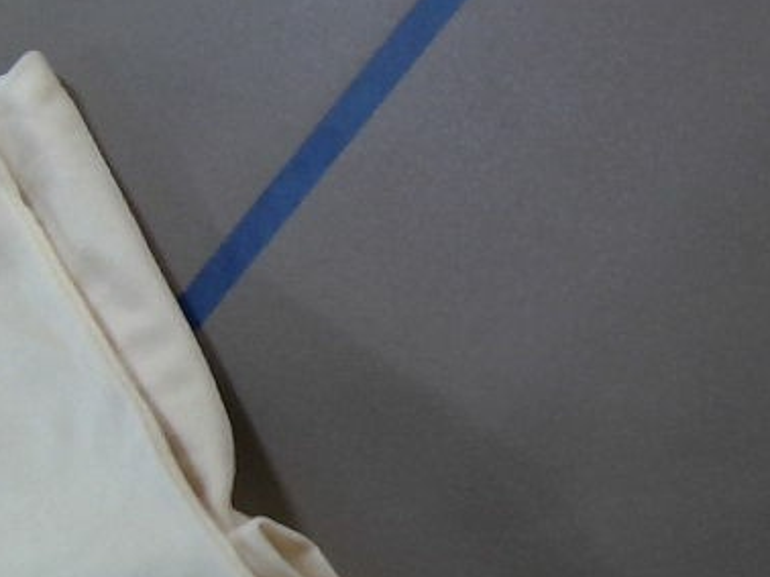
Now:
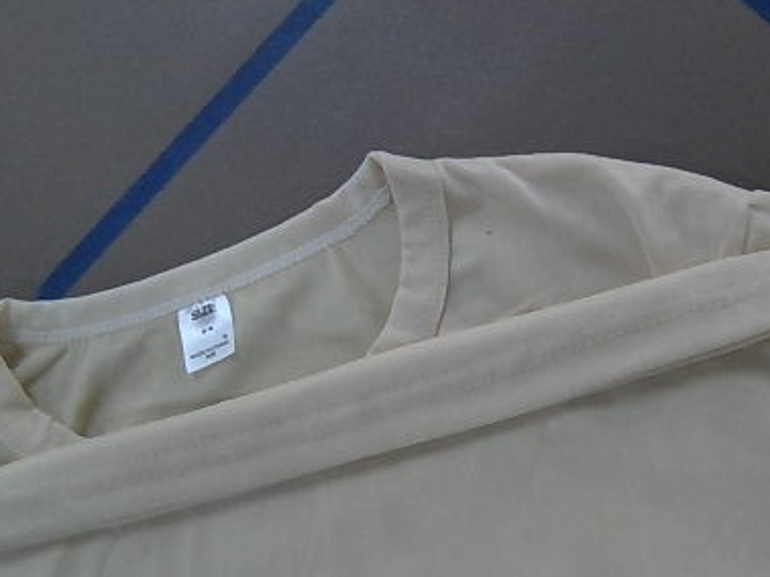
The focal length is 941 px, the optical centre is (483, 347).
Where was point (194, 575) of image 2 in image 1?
out of view
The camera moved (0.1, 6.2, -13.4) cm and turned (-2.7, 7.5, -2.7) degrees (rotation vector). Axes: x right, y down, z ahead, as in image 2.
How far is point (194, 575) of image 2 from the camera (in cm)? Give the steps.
Match in image 1: out of view, so can't triangulate
Estimated depth ≈ 33.2 cm
